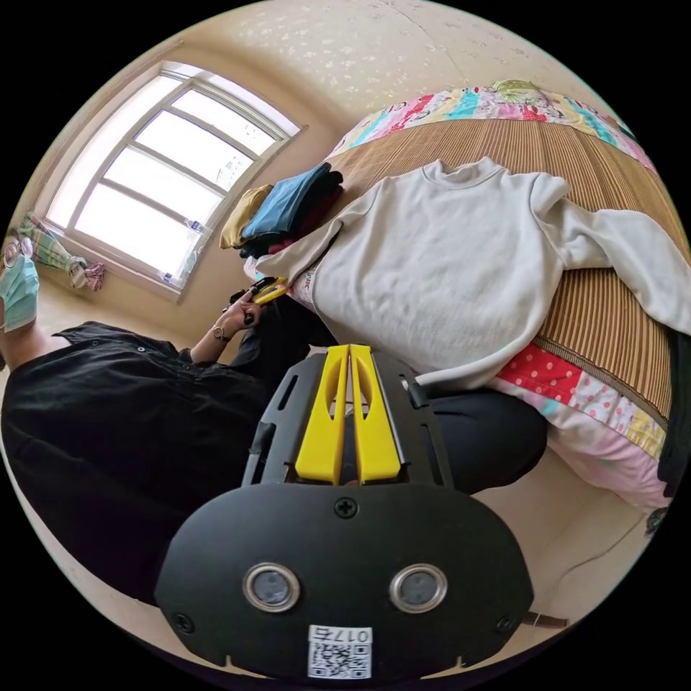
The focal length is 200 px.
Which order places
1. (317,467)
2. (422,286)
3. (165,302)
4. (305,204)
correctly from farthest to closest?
(165,302) → (305,204) → (422,286) → (317,467)

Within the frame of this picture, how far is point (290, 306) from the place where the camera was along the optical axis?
2.426 ft

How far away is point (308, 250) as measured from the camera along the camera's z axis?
1.937 feet

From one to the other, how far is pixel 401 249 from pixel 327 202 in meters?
0.538

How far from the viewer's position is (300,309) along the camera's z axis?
2.472 ft

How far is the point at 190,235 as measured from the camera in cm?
131.1

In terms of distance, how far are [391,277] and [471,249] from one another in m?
0.158

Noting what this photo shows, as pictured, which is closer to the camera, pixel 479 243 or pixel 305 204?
pixel 479 243

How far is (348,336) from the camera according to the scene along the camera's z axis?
503mm

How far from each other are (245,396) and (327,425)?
0.377 meters

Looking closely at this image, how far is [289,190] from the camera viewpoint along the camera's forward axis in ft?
2.021

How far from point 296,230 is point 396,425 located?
82.1 centimetres

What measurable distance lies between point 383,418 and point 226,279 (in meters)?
1.946

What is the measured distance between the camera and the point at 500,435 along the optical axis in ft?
0.697

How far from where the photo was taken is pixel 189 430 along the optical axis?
0.272 m

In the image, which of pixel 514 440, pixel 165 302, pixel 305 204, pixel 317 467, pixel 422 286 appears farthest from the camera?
pixel 165 302

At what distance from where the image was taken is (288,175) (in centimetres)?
140.4

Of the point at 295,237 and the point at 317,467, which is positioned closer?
the point at 317,467

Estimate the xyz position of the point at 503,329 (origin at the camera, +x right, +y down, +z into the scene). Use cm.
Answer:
(21.6, -3.1, 22.4)

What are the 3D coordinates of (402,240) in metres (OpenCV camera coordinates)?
(0.123, -0.237, 0.382)

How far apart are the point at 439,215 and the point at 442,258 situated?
12.6 cm

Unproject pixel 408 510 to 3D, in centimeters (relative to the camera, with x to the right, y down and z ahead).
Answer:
(1.7, 4.2, 4.3)

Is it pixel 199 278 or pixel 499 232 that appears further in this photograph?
pixel 199 278
